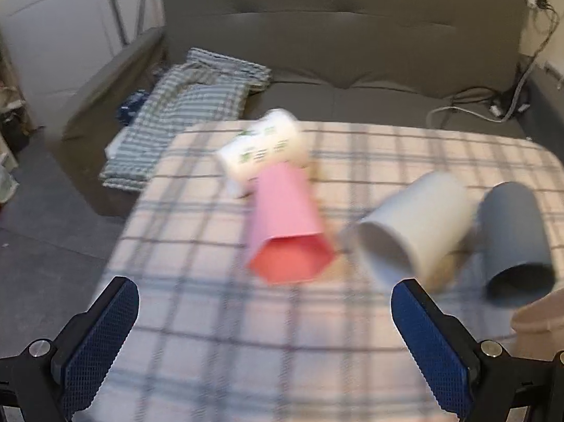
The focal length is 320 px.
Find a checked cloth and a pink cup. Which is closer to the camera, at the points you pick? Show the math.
Checked cloth: pixel (182, 106), depth ≈ 78.2 cm
Pink cup: pixel (284, 231), depth ≈ 22.7 cm
Compare the depths: 22.7 < 78.2
Closer to the camera: pink cup
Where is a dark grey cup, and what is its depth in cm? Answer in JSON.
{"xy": [513, 233], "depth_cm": 20.1}
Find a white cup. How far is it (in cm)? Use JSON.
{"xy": [414, 233], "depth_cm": 20.8}
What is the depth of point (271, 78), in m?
0.96
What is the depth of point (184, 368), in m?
0.21
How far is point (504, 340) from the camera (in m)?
0.19
